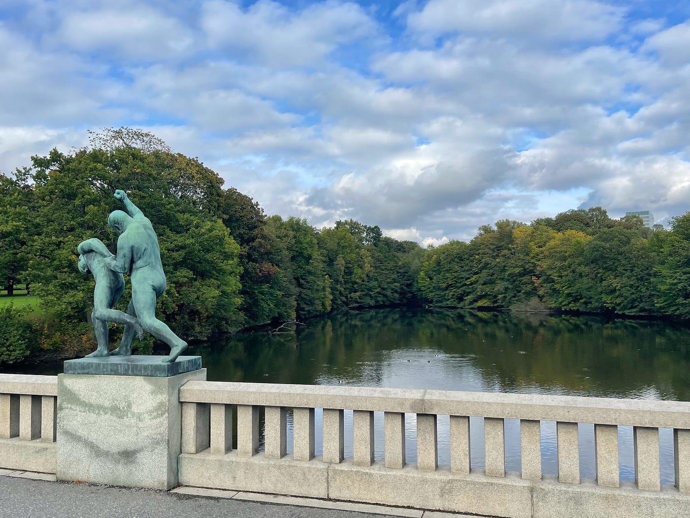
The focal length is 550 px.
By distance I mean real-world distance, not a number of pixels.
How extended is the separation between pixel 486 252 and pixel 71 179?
5945 centimetres

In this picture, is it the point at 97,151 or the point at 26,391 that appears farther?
the point at 97,151

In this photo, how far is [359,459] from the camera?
4.16 m

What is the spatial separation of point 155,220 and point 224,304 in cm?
762

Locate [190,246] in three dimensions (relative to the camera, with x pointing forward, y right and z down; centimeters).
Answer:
(3097, -875, -71)

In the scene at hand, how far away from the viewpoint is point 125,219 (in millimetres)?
4999

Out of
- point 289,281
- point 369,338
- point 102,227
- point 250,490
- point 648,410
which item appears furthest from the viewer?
point 289,281

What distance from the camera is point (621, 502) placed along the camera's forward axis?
142 inches

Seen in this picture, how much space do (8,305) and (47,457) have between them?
91.2 feet

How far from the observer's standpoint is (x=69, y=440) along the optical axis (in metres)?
4.63

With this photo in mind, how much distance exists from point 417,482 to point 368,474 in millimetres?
368

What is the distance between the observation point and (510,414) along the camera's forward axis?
3.80 meters

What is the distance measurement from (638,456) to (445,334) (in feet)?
132

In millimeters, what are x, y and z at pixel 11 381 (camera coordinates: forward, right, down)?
(4920, -3000, 1106)

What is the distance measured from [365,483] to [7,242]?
1117 inches

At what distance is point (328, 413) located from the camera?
4.26 metres

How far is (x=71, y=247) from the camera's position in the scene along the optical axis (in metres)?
25.3

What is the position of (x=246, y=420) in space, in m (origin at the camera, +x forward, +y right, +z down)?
(4.44, -0.80, 1.32)

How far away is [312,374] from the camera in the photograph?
24801 millimetres

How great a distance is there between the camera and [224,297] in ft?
115

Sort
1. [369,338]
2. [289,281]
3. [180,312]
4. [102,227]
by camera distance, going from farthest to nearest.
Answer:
[289,281], [369,338], [180,312], [102,227]

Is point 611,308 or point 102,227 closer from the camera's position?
point 102,227

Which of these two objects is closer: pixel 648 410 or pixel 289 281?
pixel 648 410
